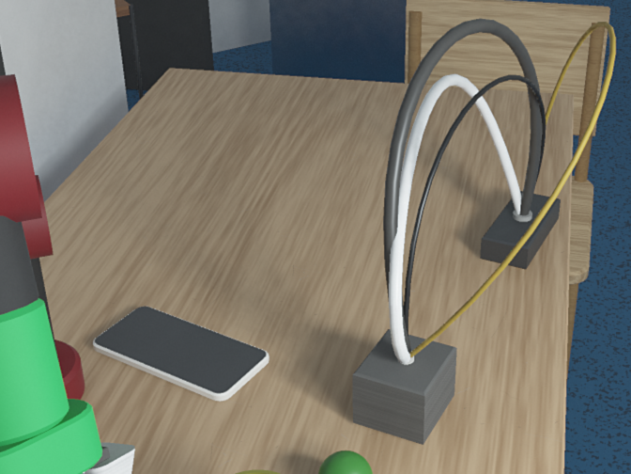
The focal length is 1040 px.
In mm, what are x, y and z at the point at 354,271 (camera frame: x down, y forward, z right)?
(36, 1096, 41)

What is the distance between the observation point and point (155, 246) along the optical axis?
115.0 cm

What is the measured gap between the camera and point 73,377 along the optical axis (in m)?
0.903

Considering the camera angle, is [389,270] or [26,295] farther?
[389,270]

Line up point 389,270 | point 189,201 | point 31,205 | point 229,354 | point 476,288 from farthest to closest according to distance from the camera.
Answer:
point 189,201, point 476,288, point 229,354, point 389,270, point 31,205

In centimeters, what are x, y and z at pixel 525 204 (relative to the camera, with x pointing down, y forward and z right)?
(-3.5, 111.4, 22.6)

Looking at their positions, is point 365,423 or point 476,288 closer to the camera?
point 365,423

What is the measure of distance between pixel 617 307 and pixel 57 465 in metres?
2.372

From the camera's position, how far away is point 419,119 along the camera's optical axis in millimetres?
896

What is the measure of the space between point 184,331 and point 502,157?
380 mm

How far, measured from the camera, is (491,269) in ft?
3.583

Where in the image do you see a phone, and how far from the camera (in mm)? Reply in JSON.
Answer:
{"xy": [182, 353], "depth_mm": 967}

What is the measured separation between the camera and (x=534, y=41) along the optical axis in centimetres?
217.1

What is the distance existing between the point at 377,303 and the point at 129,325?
245mm

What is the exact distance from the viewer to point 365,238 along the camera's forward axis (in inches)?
45.43

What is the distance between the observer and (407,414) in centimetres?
85.1

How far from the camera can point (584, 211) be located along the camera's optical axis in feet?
7.141

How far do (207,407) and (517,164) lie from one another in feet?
1.888
